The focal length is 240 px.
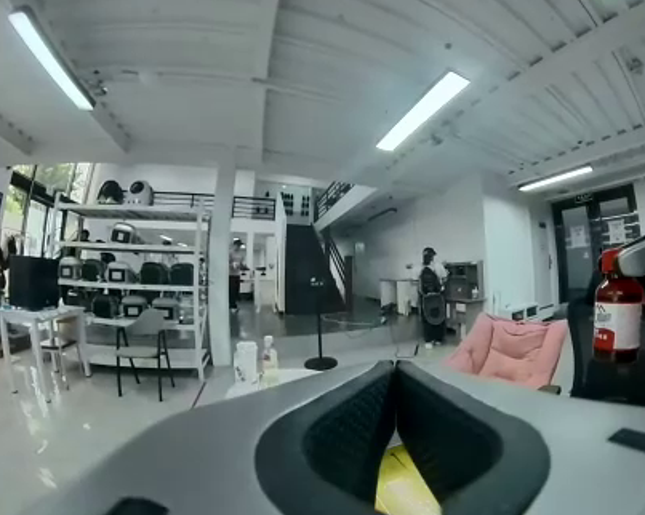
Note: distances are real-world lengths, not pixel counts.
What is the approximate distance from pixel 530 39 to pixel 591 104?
4.233 feet

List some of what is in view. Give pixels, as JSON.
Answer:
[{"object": "bottle", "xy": [615, 320]}]

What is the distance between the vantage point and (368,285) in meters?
6.099

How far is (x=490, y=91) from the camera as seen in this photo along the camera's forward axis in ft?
5.330

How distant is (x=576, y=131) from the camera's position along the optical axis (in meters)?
1.698

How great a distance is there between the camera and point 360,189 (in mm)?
4504

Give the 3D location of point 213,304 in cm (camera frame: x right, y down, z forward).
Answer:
(-140.2, 60.1, 313.9)

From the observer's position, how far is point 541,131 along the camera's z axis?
76.28 inches

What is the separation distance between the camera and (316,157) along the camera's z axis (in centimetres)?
353.0

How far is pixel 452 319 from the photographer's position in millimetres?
3653

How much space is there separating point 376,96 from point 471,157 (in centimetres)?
190.0

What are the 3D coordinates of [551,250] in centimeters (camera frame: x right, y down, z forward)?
(470.5, -7.9, 360.8)

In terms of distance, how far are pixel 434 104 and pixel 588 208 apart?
15.131 ft

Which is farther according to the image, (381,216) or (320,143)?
(381,216)

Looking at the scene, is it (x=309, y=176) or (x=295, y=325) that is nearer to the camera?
(x=309, y=176)

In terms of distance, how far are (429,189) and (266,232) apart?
482.8cm

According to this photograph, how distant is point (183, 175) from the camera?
7125mm

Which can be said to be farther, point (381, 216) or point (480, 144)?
point (381, 216)
